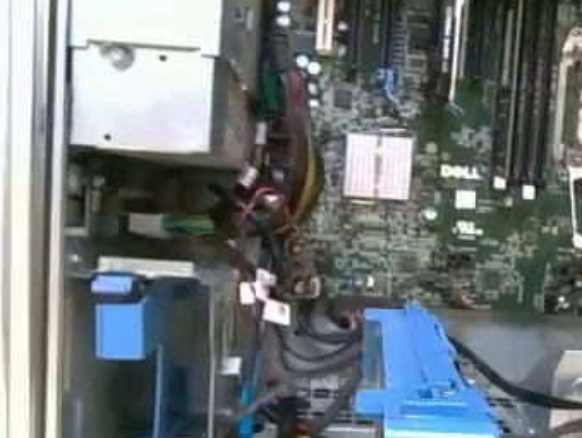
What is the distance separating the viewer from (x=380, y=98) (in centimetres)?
46.4

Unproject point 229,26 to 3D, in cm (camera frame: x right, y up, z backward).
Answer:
(-2.9, 9.2, -34.1)

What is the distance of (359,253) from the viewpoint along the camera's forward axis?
1.534 ft

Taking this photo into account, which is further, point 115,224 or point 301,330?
point 301,330

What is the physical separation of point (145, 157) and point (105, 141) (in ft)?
0.112

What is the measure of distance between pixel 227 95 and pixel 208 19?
44 millimetres

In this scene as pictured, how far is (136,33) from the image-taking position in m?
0.322

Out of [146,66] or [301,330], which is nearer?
[146,66]

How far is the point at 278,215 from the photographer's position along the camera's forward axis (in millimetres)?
414

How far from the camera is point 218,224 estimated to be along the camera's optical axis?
16.39 inches

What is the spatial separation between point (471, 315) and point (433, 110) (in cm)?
14.5

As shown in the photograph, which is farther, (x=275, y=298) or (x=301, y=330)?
(x=301, y=330)

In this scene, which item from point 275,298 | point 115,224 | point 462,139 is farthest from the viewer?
point 462,139

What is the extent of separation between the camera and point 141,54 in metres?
0.324

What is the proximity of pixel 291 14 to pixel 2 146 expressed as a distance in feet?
0.745

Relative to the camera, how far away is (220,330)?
1.175ft

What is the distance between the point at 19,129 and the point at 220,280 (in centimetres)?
24.2

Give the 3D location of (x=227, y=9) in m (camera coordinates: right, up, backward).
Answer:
(-0.029, 0.098, -0.334)

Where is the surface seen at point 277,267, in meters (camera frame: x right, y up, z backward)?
(-0.008, -0.030, -0.427)

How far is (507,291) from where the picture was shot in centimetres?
46.1

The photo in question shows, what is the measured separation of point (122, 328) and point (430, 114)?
25.1 centimetres

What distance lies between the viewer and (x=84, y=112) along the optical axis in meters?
0.325

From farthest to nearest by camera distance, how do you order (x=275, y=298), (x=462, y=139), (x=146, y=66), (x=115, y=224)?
(x=462, y=139) > (x=275, y=298) > (x=115, y=224) > (x=146, y=66)
